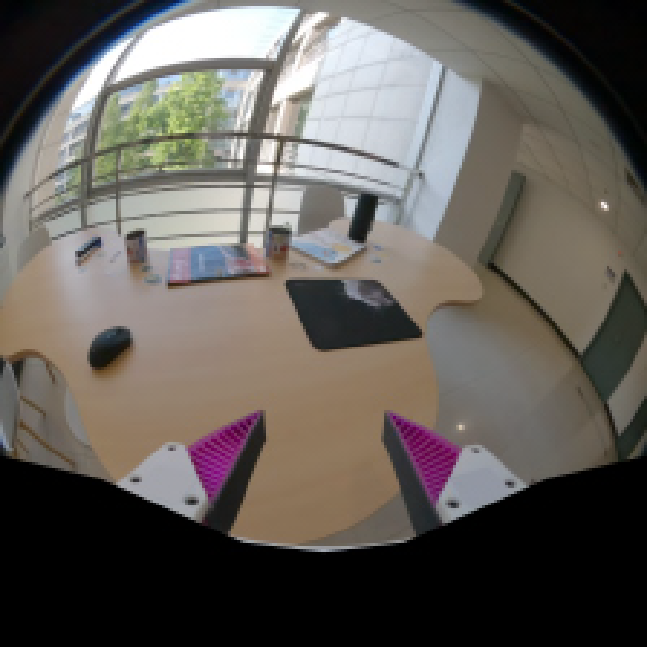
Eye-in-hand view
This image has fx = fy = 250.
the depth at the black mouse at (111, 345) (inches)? around 12.9 inches
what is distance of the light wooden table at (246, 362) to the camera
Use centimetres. around 42.4 centimetres
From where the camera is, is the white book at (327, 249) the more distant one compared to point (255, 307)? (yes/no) yes
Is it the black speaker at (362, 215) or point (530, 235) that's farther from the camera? point (530, 235)
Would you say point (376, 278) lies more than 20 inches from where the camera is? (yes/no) yes
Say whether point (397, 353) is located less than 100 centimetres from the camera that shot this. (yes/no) yes
